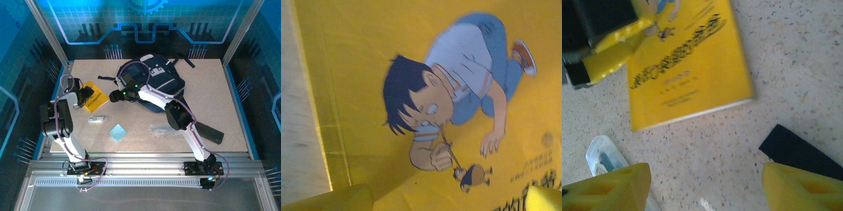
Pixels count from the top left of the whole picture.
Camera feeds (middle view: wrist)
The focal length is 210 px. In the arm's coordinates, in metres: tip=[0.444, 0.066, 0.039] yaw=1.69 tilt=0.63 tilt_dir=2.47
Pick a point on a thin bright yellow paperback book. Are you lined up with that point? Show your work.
Thin bright yellow paperback book: pixel (435, 74)
Where the gripper would land if lowered straight down: (435, 185)
Error right in the picture ≈ 0.000 m
Error up in the picture ≈ 0.056 m
Picture right, in the arm's axes = (cos(yaw), sin(yaw)) = (cos(1.69), sin(1.69)) = (-0.119, 0.993)
Picture up, in the arm's axes = (-sin(yaw), cos(yaw)) = (-0.993, -0.119)
Move = error right × picture right + error up × picture up = 0.000 × (-0.119, 0.993) + 0.056 × (-0.993, -0.119) = (-0.056, -0.007) m
Target = tip + move = (0.444, 0.066) + (-0.056, -0.007) = (0.388, 0.059) m
Length of the move = √((-0.056)² + (-0.007)²) = 0.056 m
Lined up (within 0.02 m)? 0.056 ≥ 0.02, so no
